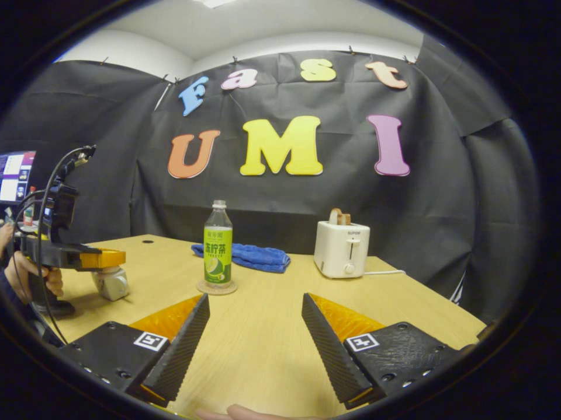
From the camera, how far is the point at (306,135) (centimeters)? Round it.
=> 74
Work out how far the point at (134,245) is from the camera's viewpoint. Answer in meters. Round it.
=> 0.62
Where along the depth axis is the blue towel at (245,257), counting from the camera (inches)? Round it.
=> 22
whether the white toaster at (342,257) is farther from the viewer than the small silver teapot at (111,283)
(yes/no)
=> yes
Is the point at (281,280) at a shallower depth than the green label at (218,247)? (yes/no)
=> no
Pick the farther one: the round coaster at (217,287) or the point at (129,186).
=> point at (129,186)
